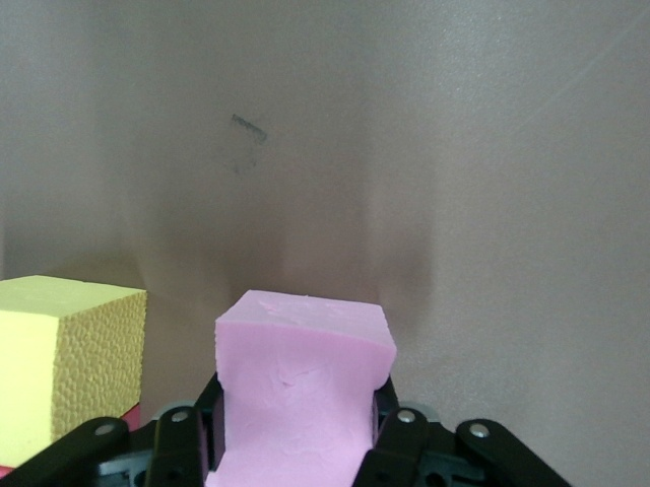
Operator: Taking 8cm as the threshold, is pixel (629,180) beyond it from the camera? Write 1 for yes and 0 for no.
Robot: 1
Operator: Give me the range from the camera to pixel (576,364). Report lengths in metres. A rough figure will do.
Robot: 0.18
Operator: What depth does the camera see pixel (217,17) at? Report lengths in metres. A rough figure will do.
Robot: 0.19
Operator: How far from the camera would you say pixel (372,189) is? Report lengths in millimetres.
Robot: 183
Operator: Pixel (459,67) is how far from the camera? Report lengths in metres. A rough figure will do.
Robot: 0.18
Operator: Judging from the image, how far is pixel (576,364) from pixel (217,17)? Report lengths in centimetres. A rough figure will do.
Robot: 23
